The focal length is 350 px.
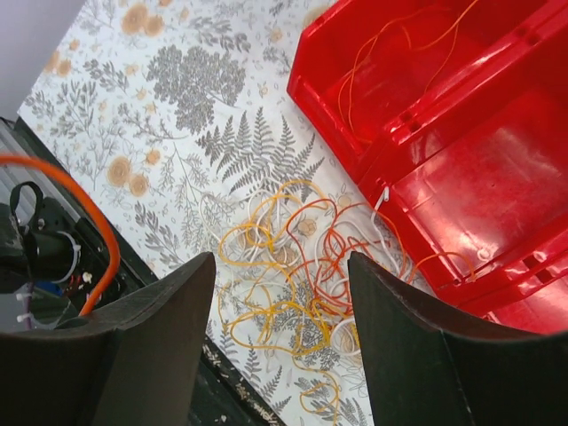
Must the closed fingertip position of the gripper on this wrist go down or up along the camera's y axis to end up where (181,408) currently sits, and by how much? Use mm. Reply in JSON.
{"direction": "down", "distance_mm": 38}

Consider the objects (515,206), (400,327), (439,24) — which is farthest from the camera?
(439,24)

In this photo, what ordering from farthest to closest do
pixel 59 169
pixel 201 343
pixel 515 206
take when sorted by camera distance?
pixel 59 169
pixel 515 206
pixel 201 343

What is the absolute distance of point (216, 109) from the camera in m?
0.404

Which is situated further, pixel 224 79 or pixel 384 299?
pixel 224 79

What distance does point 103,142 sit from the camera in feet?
1.532

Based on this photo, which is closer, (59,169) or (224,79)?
(224,79)

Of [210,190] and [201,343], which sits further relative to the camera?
[210,190]

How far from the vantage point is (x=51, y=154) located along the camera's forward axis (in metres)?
0.506

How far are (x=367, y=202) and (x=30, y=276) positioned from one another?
37.4 cm

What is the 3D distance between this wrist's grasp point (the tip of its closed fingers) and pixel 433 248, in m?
0.152

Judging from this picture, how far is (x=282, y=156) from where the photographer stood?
36.4 cm

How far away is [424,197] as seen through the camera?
0.303 meters

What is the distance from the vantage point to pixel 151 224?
414mm

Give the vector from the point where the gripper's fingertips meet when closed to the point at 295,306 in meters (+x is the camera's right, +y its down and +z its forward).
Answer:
(0.013, 0.067, 0.185)

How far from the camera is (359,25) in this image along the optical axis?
29.8 centimetres

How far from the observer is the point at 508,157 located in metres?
0.284

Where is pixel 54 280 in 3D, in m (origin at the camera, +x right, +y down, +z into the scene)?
(-0.286, 0.080, 0.429)

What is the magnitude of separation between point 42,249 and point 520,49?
487 millimetres

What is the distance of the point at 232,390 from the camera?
35.3 centimetres

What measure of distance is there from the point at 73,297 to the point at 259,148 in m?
0.306

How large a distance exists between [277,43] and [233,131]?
0.362ft

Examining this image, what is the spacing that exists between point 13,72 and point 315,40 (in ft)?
1.794

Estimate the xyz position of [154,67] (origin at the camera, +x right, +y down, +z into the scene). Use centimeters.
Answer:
(-16.9, -19.5, 45.3)

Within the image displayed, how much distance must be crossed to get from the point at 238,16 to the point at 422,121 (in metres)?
0.290

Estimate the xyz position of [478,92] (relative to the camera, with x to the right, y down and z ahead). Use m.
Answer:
(0.130, -0.083, 0.231)

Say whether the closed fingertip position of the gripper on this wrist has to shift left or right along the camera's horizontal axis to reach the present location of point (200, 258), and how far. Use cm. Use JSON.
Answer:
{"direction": "left", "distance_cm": 3.1}
